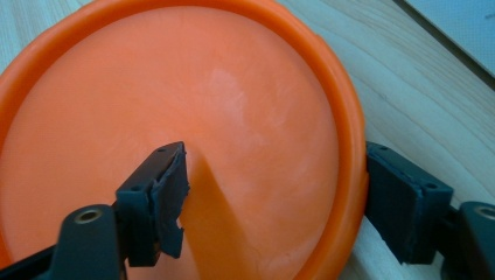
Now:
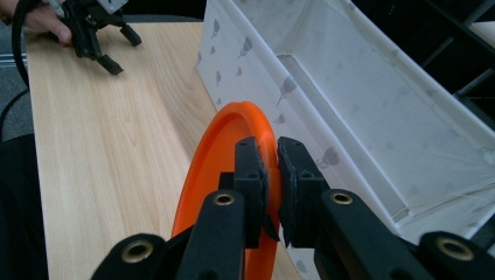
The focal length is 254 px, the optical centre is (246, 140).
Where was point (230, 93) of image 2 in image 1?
out of view
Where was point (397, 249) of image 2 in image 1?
on the gripper
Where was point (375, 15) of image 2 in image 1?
out of view
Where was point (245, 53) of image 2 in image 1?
out of view
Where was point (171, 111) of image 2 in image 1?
out of view
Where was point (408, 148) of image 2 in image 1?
out of view
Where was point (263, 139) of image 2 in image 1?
moved
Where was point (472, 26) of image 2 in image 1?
out of view
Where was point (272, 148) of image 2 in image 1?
moved
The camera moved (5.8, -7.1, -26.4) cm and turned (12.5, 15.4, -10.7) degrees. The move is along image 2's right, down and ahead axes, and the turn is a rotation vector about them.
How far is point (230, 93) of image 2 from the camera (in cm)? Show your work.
In image 1: out of view, so can't triangulate
Depth ≈ 41.3 cm
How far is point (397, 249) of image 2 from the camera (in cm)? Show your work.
In image 1: it moves with the camera, so can't triangulate
Depth ≈ 5.3 cm
